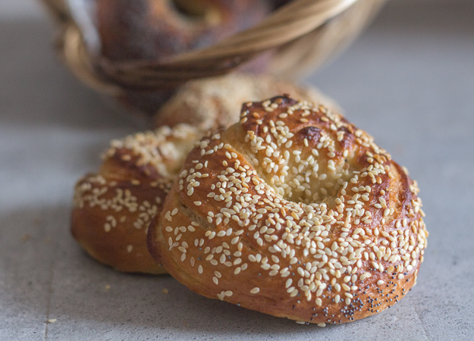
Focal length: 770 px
Operator: Tell me how far it is between the spot at pixel column 92, row 207 and the sesame seed bagel at column 293, row 217. Give it in centimetres. Format: JSON
Robot: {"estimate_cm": 9.0}
Operator: Give me the depth of the spot at pixel column 197, row 198. Give it in centimetres. Format: JSON
Robot: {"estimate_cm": 28.2}
Operator: Along the viewing direction, how far away is the sesame seed bagel at column 293, row 217? Give it in centimetres. Format: JSON
Robot: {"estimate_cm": 27.6}
Operator: Checking: how far is the bagel hole at column 315, row 183 from my camera right now? Give it in centimetres. Format: JSON
Robot: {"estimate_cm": 29.6}
Operator: Report the depth value at the spot at pixel column 383, row 229. Give it in centimetres. Format: JSON
Robot: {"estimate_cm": 28.0}
Operator: For this image, determine the depth of the spot at pixel column 165, row 233. Give it in centimetres. Format: JSON
Robot: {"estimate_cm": 28.3}
Operator: Work out how far the spot at pixel column 92, row 207 is from the camera's viewpoint. Give it in centimetres. Format: JSON
Robot: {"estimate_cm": 31.8}
